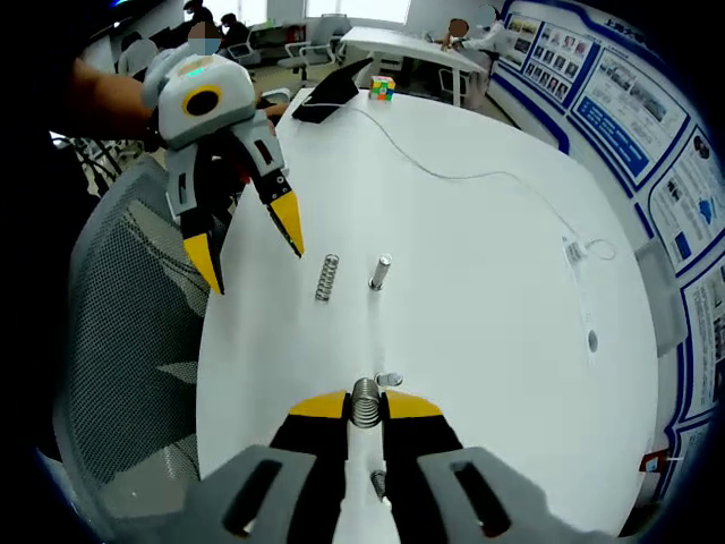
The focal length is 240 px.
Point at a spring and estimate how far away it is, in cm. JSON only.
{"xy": [331, 263], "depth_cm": 26.6}
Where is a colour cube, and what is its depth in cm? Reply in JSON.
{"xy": [383, 85], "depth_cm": 45.1}
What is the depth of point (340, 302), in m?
0.255
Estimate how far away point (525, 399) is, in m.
0.225
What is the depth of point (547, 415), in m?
0.215
